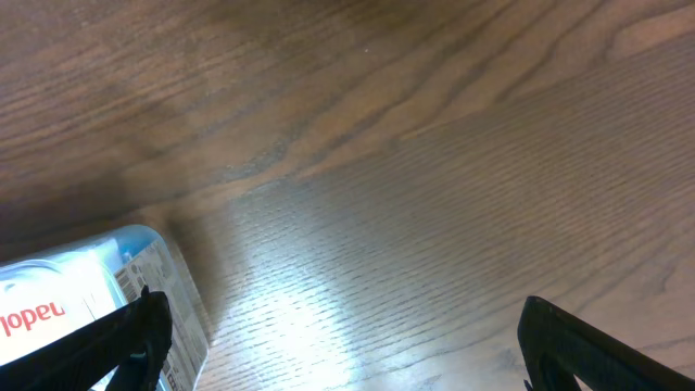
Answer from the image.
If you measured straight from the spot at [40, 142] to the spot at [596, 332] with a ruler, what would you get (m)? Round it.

A straight line from the spot at [40, 142] to the spot at [596, 332] would be 0.30 m long.

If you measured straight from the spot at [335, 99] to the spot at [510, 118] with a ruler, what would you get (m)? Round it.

A straight line from the spot at [335, 99] to the spot at [510, 118] would be 0.12 m long.

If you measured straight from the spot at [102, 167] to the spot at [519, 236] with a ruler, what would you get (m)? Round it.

A straight line from the spot at [102, 167] to the spot at [519, 236] would be 0.29 m long.

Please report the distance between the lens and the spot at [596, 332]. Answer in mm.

From where the picture was taken, the spot at [596, 332] is about 72 mm away.

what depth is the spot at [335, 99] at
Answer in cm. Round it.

In this image, the depth of the spot at [335, 99] is roughly 23 cm.

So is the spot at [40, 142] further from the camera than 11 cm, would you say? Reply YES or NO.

YES

